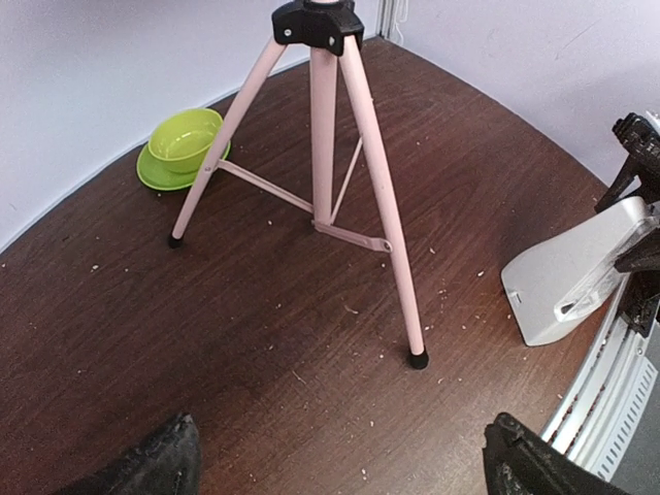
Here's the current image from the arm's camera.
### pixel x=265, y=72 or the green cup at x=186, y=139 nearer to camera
pixel x=265, y=72

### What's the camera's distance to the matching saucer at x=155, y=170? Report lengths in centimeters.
~45.8 centimeters

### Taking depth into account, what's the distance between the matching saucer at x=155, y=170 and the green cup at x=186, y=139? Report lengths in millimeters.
~68 millimeters

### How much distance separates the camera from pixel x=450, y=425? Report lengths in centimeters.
~32.2 centimeters

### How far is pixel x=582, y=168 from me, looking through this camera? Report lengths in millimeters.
~529 millimeters

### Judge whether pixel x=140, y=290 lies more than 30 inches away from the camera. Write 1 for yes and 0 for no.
0

